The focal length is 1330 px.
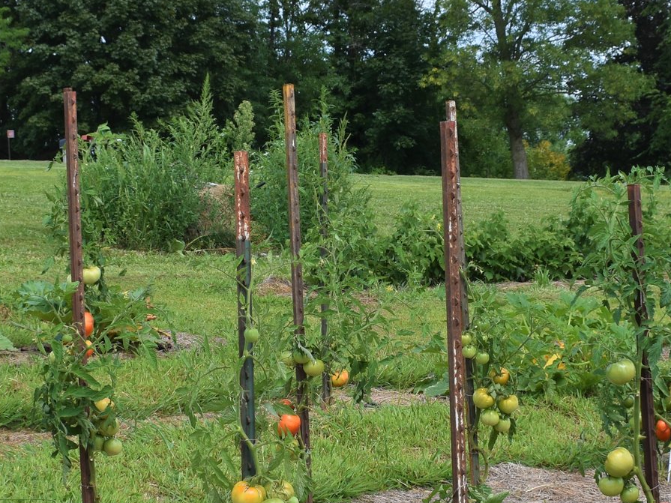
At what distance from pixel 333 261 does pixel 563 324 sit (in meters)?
3.61

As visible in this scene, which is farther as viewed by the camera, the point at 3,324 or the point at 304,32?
the point at 304,32

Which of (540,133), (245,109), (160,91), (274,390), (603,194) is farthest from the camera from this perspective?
(540,133)

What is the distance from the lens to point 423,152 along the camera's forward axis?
4110 centimetres

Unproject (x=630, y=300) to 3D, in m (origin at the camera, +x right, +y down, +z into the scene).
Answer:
(0.94, 0.16, 4.25)

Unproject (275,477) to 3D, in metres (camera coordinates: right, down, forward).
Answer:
(-0.15, 0.58, 3.38)

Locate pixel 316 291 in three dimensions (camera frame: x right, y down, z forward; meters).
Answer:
(-0.10, 0.23, 7.41)

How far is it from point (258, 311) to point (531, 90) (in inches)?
1388

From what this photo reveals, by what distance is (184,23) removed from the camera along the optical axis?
111ft

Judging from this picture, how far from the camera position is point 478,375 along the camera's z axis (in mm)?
5052

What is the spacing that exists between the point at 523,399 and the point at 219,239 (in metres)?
6.52

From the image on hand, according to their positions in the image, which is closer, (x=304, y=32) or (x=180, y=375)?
(x=180, y=375)

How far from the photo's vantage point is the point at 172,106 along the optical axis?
3275cm

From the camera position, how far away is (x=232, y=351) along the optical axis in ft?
11.9

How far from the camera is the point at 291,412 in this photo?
4899 mm

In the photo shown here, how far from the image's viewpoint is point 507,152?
4496 cm

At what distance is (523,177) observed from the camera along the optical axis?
37283 millimetres

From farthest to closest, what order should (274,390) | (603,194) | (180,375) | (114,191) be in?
(114,191), (180,375), (603,194), (274,390)

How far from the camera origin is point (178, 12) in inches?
1338

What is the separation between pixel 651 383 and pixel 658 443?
0.51m

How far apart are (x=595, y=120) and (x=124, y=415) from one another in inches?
1271

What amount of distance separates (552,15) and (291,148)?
32960 mm

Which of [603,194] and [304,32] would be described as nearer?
[603,194]
